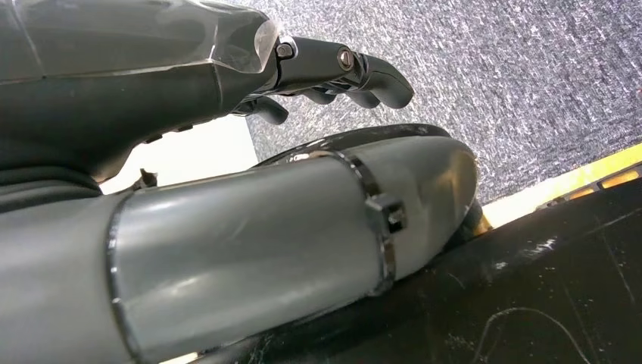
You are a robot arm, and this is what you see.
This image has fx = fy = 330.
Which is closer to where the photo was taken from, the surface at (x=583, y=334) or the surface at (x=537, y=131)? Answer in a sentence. Of the two, the surface at (x=583, y=334) and the surface at (x=537, y=131), the one nearest the camera is the surface at (x=583, y=334).
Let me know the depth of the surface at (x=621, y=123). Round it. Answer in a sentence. From the lens, the surface at (x=621, y=123) is about 56 centimeters away.
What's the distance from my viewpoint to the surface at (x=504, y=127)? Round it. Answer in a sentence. The camera depth at the surface at (x=504, y=127) is 70 centimeters.
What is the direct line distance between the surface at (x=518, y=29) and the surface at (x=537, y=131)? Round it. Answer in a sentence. The straight-line distance between the surface at (x=518, y=29) and the surface at (x=537, y=131) is 23 centimeters.
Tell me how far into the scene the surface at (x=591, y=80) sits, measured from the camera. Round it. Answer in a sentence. Measured from the camera, the surface at (x=591, y=80) is 59 centimeters away.
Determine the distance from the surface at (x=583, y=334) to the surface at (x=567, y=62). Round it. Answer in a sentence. A straight line from the surface at (x=583, y=334) to the surface at (x=567, y=62) would be 74 centimeters long.
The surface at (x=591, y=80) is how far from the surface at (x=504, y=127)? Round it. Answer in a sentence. Taking depth into account, the surface at (x=504, y=127) and the surface at (x=591, y=80) are 16 centimeters apart.
